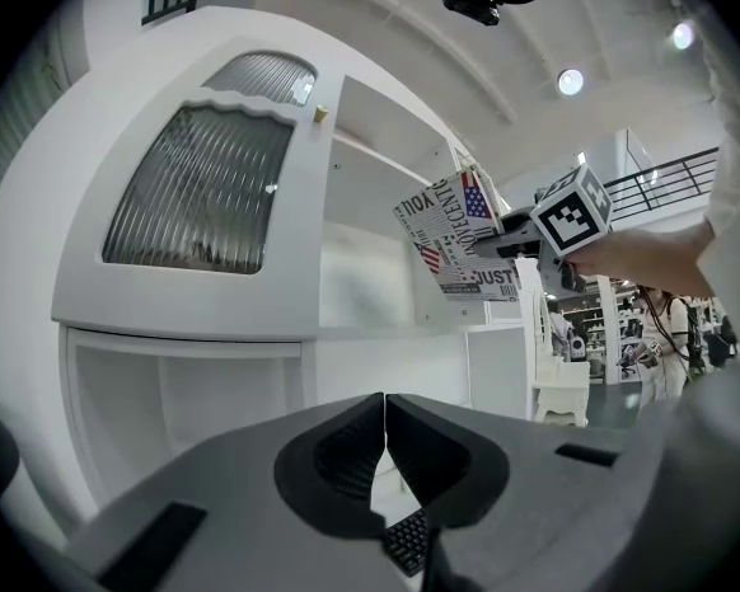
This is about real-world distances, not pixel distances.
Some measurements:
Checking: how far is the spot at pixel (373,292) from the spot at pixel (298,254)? About 354 mm
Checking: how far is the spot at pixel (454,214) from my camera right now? About 276 mm
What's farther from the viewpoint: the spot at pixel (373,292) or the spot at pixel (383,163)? The spot at pixel (373,292)
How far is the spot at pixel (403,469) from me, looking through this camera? About 83 mm
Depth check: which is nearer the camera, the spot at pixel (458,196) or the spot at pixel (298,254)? The spot at pixel (298,254)
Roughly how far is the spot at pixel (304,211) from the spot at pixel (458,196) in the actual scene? About 217 mm
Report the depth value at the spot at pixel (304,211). About 207 mm
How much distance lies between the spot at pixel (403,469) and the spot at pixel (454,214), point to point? About 320 mm
